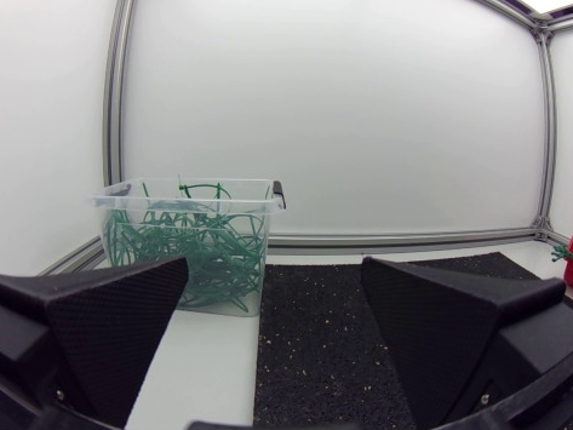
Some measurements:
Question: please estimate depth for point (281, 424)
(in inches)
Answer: 7.6 in.

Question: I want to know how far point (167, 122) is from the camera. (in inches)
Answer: 22.4 in.

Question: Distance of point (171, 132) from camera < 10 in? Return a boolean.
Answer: False

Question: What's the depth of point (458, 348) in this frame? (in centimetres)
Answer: 5.5 cm.

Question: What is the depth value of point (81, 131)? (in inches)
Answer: 17.2 in.

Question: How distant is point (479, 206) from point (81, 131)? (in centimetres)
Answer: 103.2 cm.

